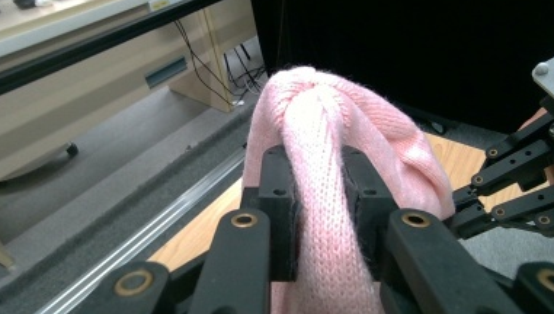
Q1. How far is point <87, 137> from where the picture was taken? A rough figure will do. Don't use digits.
A1. six feet

Q2. Is point <263, 227> further away from the camera than point <115, 163>? (Y/N)
A2. N

Q3. Depth estimate for point <226, 67>, please. A rough figure will do. Don't use digits.
A3. six feet

Q4. I need to know: is point <175, 134> nearer the camera than point <448, 71> is? (Y/N)
A4. N

Q5. How far are point <87, 137> and point <115, 163> from each other? A rough figure will do. Don't use digits.
A5. one foot

